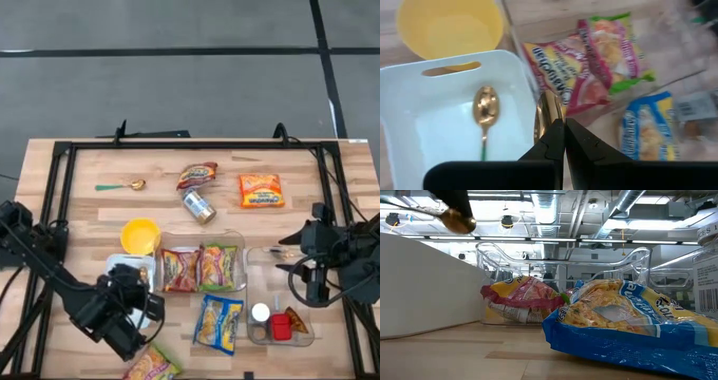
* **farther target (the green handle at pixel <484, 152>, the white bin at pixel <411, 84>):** The green handle
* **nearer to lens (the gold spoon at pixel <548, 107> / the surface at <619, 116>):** The gold spoon at pixel <548, 107>
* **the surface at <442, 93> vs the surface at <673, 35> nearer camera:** The surface at <442, 93>
